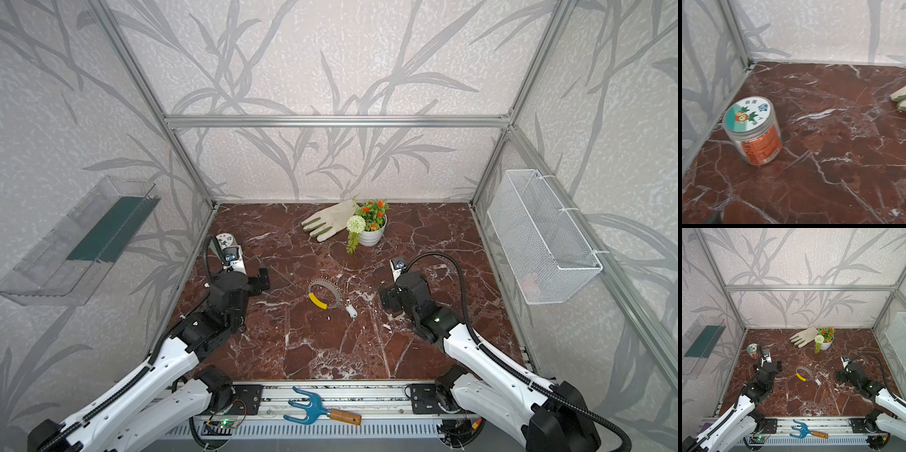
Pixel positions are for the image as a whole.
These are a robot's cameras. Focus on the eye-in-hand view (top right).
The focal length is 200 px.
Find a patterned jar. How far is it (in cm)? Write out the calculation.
Location: (754, 132)
Edge pixels: (740, 100), (770, 161)
Span in pixels = √((770 − 740)² + (161 − 100)²) = 68 px
Actual span ≈ 11.5 cm
Distance from the camera = focal length × actual span ÷ span in pixels = 200 × 11.5 ÷ 68 = 33.8 cm
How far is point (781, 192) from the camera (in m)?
0.33
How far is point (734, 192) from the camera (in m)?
0.34
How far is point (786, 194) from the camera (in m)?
0.33
